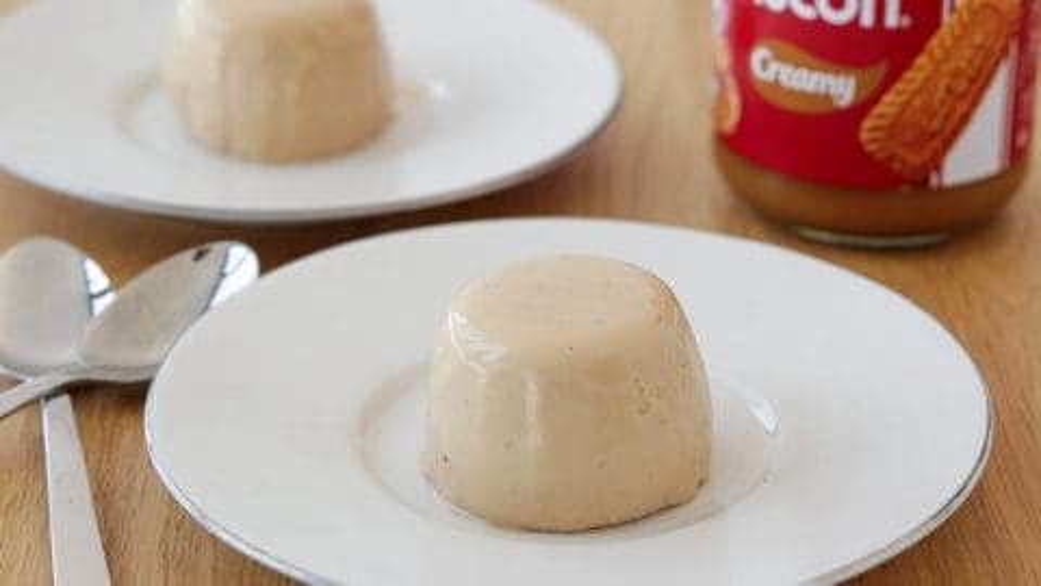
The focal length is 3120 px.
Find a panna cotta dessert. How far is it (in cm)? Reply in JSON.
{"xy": [567, 398], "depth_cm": 75.2}
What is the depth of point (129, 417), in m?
0.838
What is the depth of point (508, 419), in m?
0.758
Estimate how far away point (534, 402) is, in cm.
75.4
